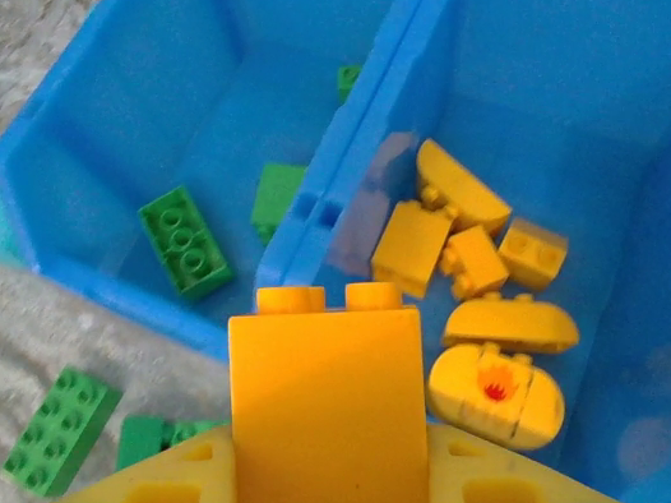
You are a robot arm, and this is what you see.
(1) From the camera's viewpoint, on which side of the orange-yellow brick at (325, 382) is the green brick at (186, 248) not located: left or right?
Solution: right
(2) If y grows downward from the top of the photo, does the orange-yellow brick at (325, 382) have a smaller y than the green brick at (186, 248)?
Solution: no
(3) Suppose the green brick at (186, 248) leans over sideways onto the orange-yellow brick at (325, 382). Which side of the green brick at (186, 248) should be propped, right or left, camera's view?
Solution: right
